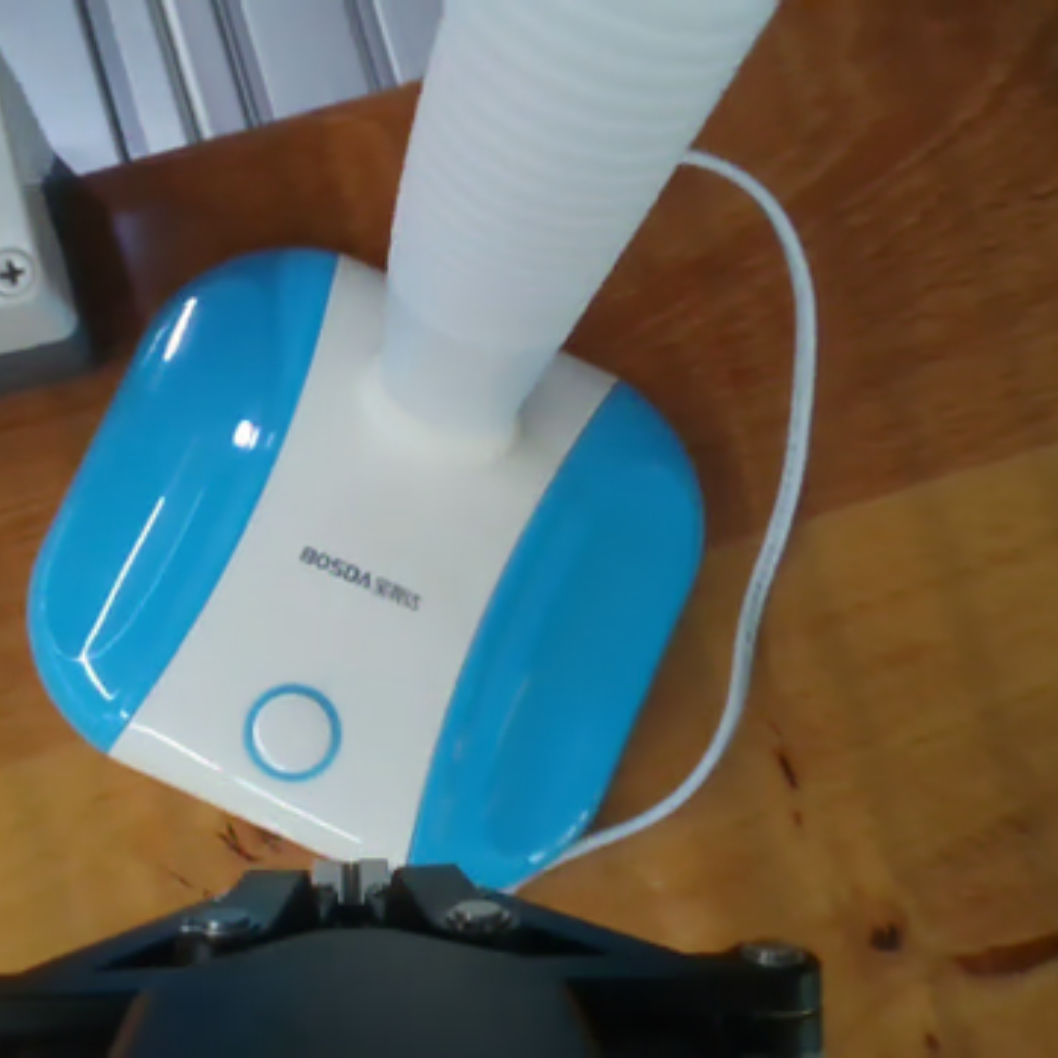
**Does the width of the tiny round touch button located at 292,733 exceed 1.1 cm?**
yes

